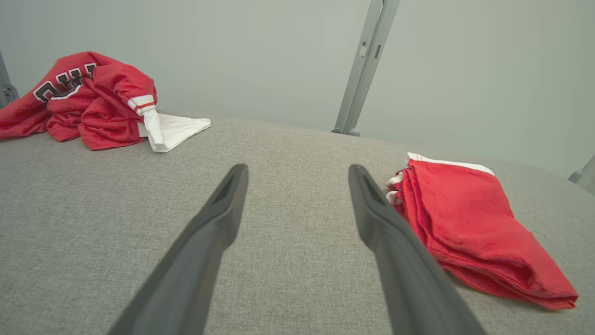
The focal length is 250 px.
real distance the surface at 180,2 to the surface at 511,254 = 76.8cm.
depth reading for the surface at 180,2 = 58.4cm.
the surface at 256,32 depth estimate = 63.6cm.
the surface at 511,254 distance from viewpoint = 21.2cm.
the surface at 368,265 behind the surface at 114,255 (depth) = 3.8cm.
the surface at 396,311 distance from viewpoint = 6.3cm.
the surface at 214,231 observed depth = 7.4cm.
